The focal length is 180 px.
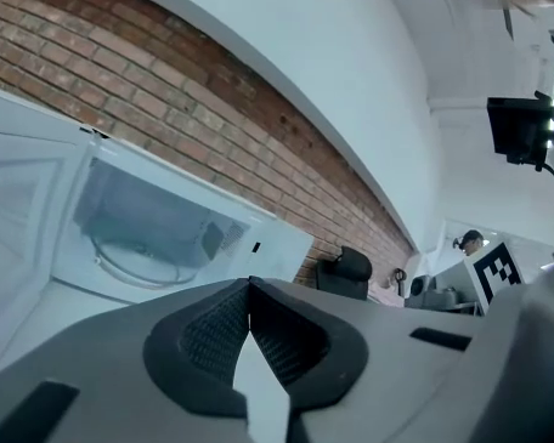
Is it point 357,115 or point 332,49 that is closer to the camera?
point 332,49

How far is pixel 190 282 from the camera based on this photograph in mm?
370

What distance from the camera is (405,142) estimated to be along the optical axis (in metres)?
1.119

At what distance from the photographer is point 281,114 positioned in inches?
26.24

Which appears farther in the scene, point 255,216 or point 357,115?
point 357,115

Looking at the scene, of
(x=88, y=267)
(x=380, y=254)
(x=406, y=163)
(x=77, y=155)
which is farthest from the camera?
(x=380, y=254)

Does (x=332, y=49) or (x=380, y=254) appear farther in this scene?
(x=380, y=254)

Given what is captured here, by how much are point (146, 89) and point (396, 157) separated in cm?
137.3

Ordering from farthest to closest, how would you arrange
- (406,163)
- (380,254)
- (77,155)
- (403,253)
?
(403,253), (380,254), (406,163), (77,155)

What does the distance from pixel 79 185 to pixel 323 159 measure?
0.928m

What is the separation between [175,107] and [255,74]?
1.091ft

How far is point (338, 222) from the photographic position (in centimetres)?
113.5

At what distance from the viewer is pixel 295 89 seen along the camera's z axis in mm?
538

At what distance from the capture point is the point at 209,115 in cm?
50.9

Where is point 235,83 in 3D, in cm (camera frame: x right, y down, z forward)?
(-13.3, -48.4, 51.7)

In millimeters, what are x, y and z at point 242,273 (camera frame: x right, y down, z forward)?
(-68, 108, 373)

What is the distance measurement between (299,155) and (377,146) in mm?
462

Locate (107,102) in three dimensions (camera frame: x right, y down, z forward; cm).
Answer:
(-48.1, -32.8, 31.5)

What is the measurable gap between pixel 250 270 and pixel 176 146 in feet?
1.418

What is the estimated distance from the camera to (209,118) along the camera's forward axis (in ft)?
1.679

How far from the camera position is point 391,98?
87.7 centimetres

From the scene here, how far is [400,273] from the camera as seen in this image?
237.0 centimetres

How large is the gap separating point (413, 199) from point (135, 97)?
81.71 inches
